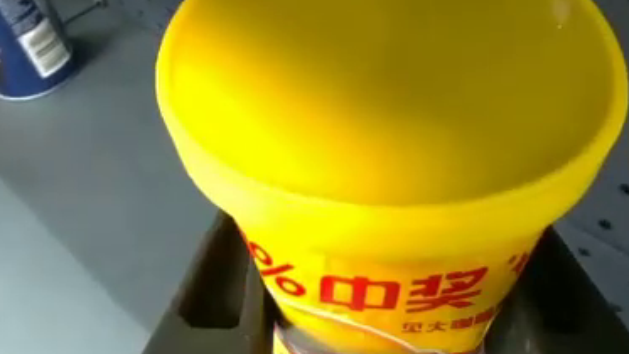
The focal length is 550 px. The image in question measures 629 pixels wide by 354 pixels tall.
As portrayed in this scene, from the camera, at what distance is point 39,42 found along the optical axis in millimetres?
364

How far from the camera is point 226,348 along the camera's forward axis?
7.8 centimetres

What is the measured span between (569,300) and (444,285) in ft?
0.092

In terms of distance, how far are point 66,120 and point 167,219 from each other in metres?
0.117

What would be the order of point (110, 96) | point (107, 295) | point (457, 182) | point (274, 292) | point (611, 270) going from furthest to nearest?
point (110, 96) → point (107, 295) → point (611, 270) → point (274, 292) → point (457, 182)

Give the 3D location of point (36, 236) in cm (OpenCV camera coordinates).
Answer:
(-15.7, 3.4, 31.6)

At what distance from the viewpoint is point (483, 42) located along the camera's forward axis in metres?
0.073

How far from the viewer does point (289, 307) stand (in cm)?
8.4

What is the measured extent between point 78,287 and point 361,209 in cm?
27.2

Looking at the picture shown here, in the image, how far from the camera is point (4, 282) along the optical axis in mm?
299

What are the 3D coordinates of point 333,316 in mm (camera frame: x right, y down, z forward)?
(3, 20, 79)

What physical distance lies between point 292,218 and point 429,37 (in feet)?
0.103

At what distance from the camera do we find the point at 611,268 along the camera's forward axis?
238 mm

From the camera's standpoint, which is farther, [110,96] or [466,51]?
[110,96]

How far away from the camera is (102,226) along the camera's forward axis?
31.7cm

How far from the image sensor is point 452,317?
0.262ft

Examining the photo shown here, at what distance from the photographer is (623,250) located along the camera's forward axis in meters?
0.227

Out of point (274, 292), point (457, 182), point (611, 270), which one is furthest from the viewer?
point (611, 270)

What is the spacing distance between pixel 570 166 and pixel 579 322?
3.1 cm

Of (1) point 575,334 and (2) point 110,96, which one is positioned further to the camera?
(2) point 110,96

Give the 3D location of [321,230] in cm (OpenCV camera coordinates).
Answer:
(0.1, 0.6, 6.3)

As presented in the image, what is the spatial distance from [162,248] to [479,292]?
0.831ft

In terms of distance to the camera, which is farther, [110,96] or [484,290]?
[110,96]
